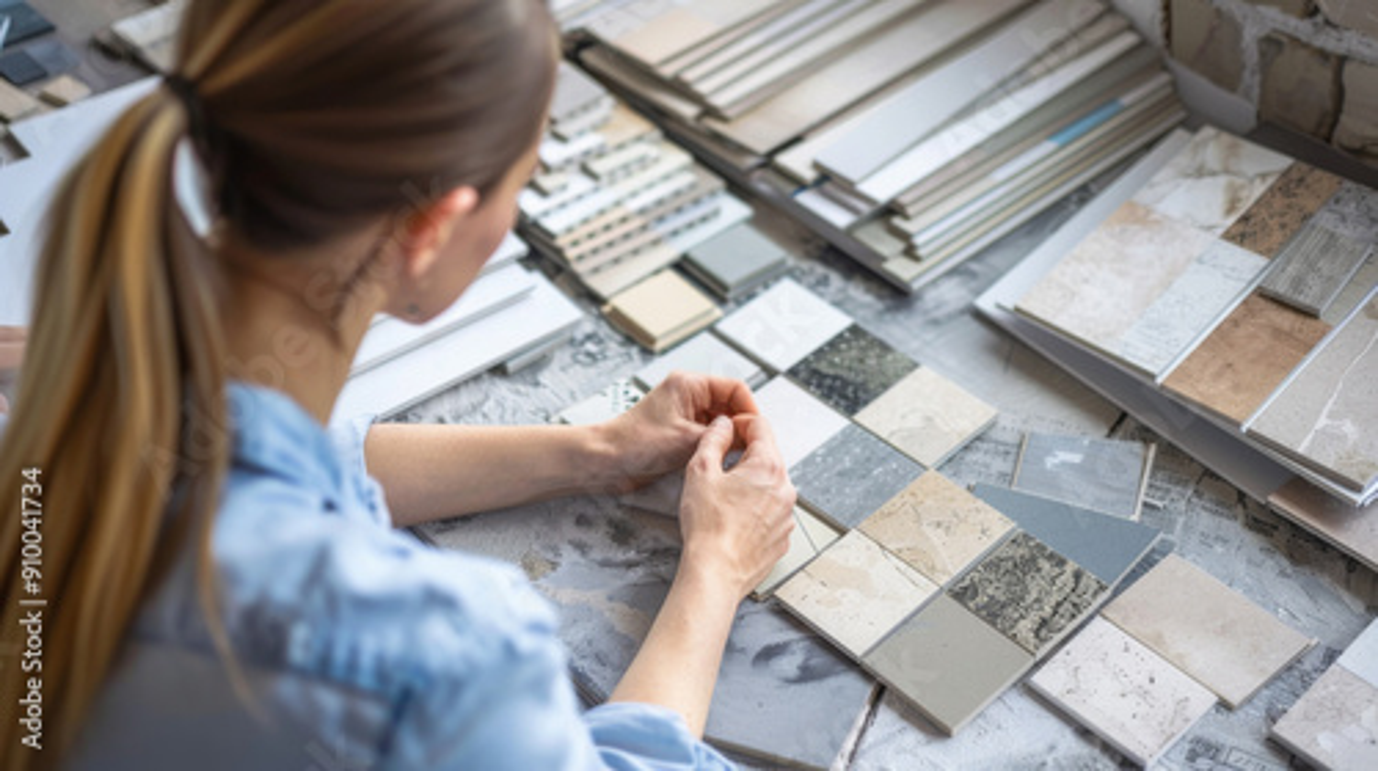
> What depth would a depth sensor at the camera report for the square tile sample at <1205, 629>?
The square tile sample at <1205, 629> has a depth from the camera of 109.1 cm.
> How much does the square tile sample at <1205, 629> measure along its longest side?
End to end, the square tile sample at <1205, 629> spans about 9.1 cm.
